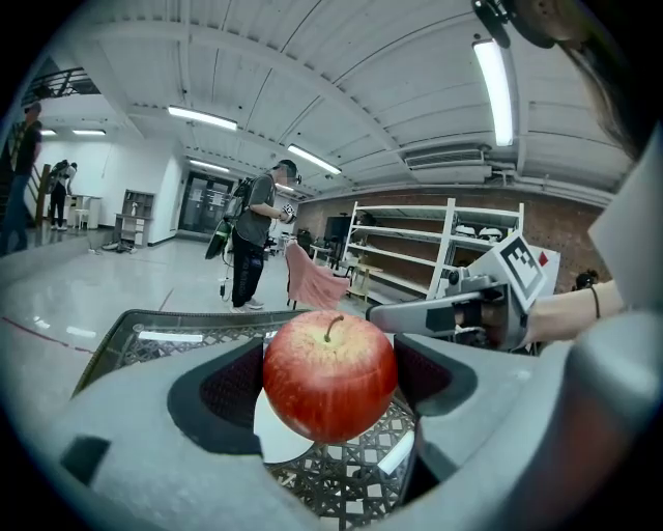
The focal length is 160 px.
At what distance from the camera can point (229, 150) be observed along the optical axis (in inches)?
136.19

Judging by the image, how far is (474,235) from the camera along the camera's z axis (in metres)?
1.83

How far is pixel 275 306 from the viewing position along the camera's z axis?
77.59 inches

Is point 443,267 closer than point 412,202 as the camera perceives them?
Yes

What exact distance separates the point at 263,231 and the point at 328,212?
14.065 feet

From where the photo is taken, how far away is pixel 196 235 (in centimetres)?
452.7

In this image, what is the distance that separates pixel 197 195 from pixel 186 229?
49.81 inches

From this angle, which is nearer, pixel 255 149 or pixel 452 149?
pixel 452 149

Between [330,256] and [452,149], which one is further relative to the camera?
[330,256]

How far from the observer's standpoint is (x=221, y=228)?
4.093 feet

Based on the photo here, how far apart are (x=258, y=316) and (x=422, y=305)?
20.04 inches

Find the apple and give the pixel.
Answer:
(329, 372)

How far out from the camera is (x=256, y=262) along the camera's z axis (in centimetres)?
142.1

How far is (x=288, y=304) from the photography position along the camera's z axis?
6.807ft

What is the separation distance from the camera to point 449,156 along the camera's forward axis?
187.9cm

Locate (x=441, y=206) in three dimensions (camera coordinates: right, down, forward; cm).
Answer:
(170.6, -85.6, 205.8)

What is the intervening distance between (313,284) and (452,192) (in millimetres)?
3119

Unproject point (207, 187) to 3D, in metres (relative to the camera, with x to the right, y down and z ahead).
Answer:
(-4.398, -2.660, 4.374)
